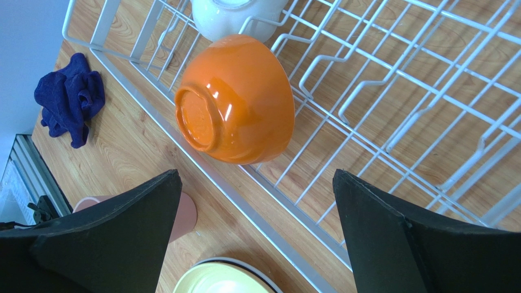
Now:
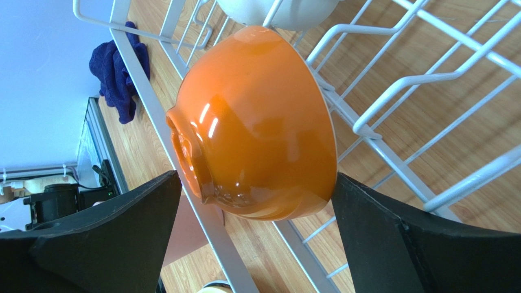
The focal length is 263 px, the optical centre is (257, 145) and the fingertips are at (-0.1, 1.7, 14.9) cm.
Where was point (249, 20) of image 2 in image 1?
[221, 37]
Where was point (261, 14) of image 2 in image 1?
[231, 31]
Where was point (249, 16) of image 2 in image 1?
[221, 34]
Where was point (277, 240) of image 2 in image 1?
[247, 214]
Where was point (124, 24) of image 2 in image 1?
[101, 46]
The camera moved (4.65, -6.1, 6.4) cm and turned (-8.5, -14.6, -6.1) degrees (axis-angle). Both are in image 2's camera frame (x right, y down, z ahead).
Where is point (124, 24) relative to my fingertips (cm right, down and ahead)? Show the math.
In image 1: (101, 46)
Lens distortion: small
Corrected for the turn = (101, 46) rotated by (8.5, 14.6, 6.1) degrees = (186, -1)
Parallax in x = 186 - 124 = 62 px
Pixels from centre = 186 - 257 = -71 px
Depth = (focal length · move right - pixels from centre · move ahead) / parallax = (263 · 4.65 - (-71) · 6.4) / 62 = (1222.95 - (-454.4)) / 62 = 1677.35 / 62 = 27.1 cm
Right of the camera ≈ -13.8 cm
Down from the camera ≈ -12.7 cm
From the fingertips = (right, down, depth) - fingertips = (-13.8, -12.7, 27.1) - (-0.1, 1.7, 14.9) = (-13.7, -14.4, 12.2) cm
If I closed now, would that point be between the fingertips? no
